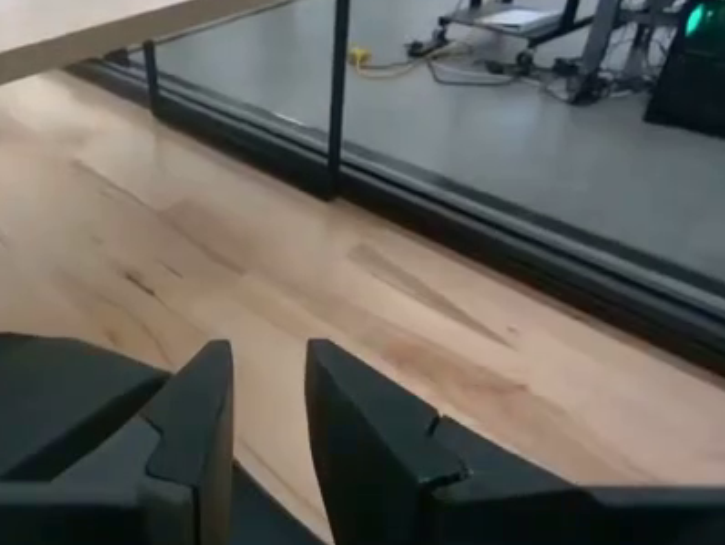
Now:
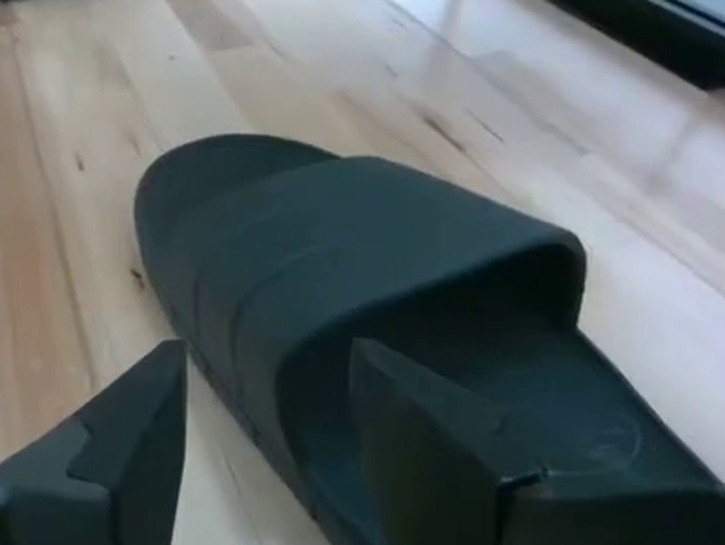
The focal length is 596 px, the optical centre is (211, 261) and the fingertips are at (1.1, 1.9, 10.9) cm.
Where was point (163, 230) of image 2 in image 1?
out of view
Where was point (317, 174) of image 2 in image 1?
[15, 358]
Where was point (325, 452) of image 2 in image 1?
out of view
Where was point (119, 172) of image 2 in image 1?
out of view
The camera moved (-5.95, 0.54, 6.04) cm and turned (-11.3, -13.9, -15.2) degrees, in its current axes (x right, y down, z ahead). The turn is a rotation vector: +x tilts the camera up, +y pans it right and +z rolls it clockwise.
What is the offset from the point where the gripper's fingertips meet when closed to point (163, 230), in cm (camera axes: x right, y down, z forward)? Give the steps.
Same point in image 1: out of view, so can't triangulate
Depth ≈ 18.5 cm
Right of the camera = (x - centre x) · depth / focal length = (163 - 211) · 18.5 / 596 = -1.5 cm
Down from the camera = (y - centre y) · depth / focal length = (230 - 261) · 18.5 / 596 = -1.0 cm
From the fingertips = (right, down, depth) - fingertips = (-1.5, -1.0, 18.5) - (1.1, 1.9, 10.9) = (-2.6, -2.9, 7.6) cm
Would the fingertips close on that exact spot? no
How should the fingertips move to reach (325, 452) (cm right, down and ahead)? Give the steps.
Same point in image 1: out of view, so can't triangulate
Depth ≈ 13.9 cm
Right of the camera = (x - centre x) · depth / focal length = (325 - 211) · 13.9 / 596 = 2.7 cm
Down from the camera = (y - centre y) · depth / focal length = (452 - 261) · 13.9 / 596 = 4.5 cm
From the fingertips = (right, down, depth) - fingertips = (2.7, 4.5, 13.9) - (1.1, 1.9, 10.9) = (1.6, 2.6, 3.0) cm
Would the fingertips close on that exact spot? no
